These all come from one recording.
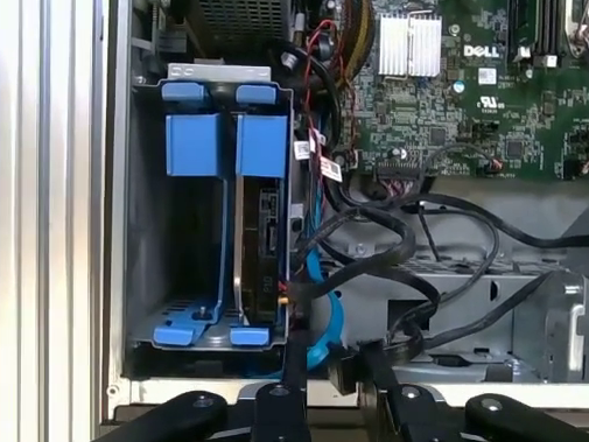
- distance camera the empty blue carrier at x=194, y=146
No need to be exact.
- 20 cm
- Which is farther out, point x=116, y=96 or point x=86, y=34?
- Point x=86, y=34
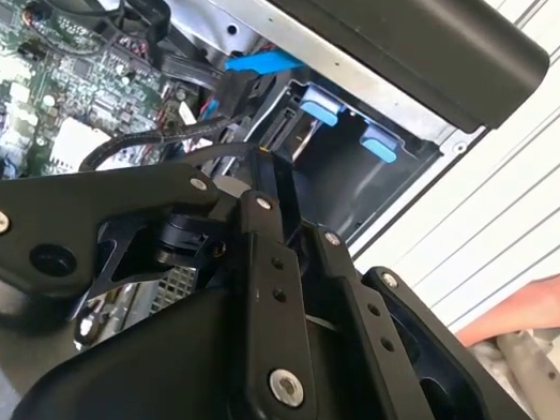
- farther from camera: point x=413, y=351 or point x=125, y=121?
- Point x=125, y=121
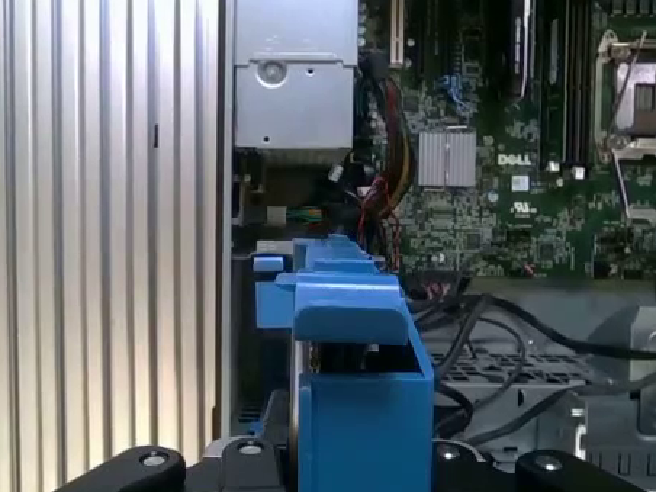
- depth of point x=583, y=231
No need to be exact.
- 47 cm
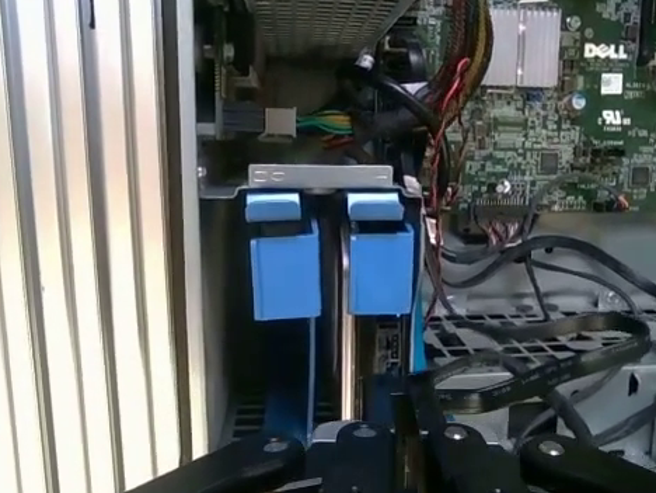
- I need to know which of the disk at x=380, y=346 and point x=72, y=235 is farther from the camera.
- Point x=72, y=235
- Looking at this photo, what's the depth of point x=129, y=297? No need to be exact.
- 32 cm
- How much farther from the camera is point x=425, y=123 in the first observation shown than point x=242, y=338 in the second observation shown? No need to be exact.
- 26 cm
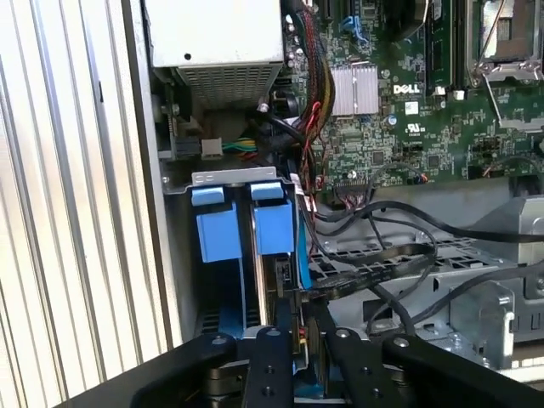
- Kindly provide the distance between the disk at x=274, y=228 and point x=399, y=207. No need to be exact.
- 21 cm
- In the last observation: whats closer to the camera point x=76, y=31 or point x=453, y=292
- Point x=453, y=292
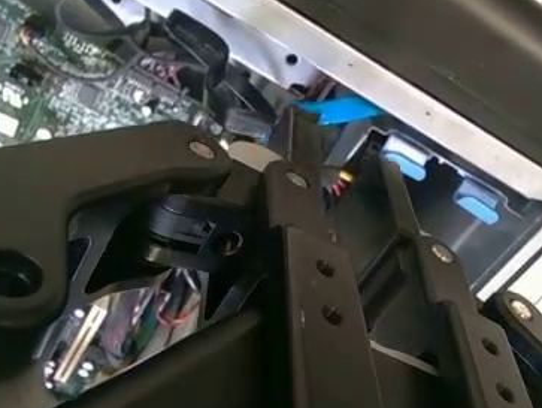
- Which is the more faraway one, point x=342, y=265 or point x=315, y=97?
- Point x=315, y=97
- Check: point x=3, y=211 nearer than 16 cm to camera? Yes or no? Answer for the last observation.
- Yes
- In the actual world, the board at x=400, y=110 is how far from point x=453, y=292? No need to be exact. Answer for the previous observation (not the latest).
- 17 cm
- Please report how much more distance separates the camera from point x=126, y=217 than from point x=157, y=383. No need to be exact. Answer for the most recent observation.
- 3 cm
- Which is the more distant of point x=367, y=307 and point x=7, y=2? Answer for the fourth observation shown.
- Point x=7, y=2
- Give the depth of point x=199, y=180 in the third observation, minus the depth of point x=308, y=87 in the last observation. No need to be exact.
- 21 cm
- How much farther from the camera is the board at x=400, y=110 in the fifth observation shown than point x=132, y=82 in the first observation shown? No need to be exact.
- 13 cm
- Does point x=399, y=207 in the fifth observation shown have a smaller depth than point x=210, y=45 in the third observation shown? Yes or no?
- Yes
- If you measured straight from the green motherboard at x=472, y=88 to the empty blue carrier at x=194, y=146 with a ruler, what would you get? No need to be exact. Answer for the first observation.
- 23 cm
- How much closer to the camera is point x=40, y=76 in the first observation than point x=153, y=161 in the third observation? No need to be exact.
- 11 cm
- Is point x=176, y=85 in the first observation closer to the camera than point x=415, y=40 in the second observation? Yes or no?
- No
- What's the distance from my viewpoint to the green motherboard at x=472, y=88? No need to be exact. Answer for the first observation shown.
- 34 cm
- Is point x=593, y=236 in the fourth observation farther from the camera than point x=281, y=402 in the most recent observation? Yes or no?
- Yes
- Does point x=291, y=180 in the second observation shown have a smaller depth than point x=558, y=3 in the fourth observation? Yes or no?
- Yes
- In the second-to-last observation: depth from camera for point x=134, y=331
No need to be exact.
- 33 cm
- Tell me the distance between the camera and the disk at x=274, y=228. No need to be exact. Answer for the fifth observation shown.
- 18 cm
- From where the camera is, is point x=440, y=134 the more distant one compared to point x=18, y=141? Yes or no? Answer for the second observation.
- No
